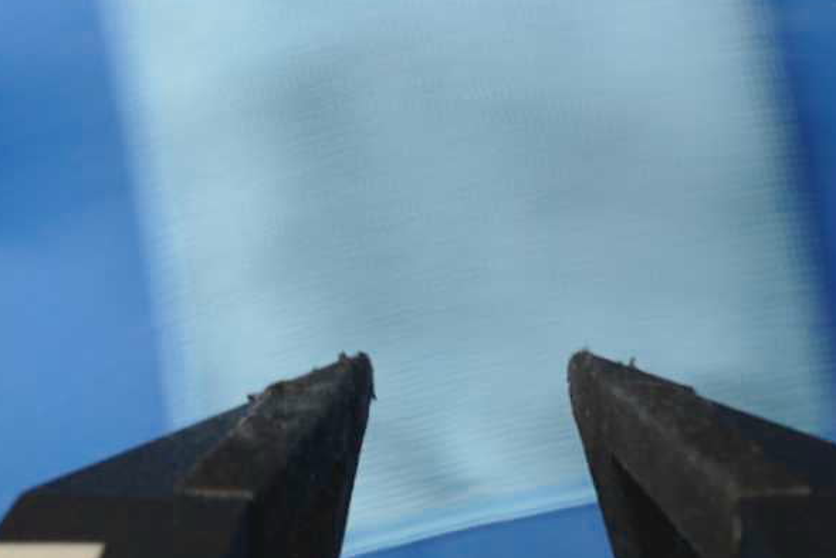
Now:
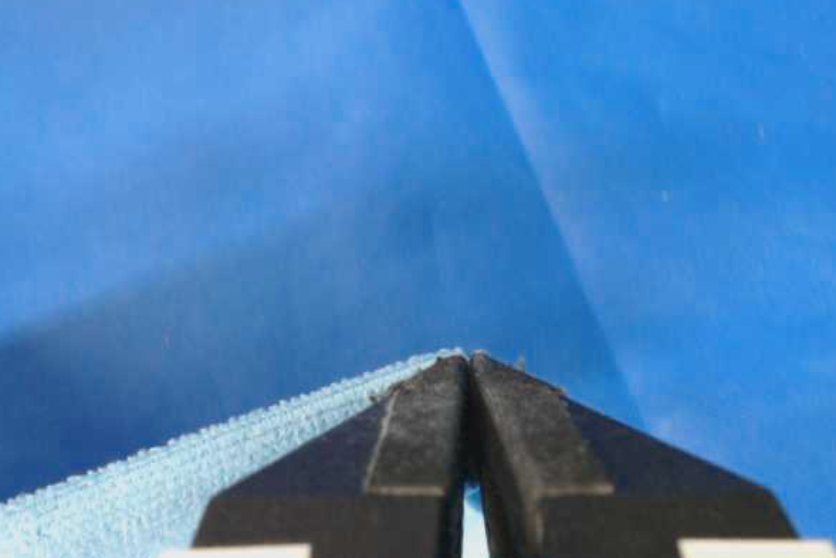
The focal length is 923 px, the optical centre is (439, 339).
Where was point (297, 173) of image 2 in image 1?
out of view
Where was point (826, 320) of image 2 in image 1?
out of view
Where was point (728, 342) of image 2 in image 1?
out of view
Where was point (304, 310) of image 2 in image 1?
out of view
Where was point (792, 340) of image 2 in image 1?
out of view
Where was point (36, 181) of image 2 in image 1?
out of view
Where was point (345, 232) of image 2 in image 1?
out of view
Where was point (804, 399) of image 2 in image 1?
out of view
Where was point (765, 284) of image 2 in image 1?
out of view
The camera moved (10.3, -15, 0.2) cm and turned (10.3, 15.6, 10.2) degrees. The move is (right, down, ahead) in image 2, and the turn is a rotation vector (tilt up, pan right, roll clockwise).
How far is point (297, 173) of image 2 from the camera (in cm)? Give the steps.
Same point in image 1: out of view, so can't triangulate
Estimated depth ≈ 25.5 cm
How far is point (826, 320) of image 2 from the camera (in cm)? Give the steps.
Same point in image 1: out of view, so can't triangulate
Estimated depth ≈ 25.3 cm
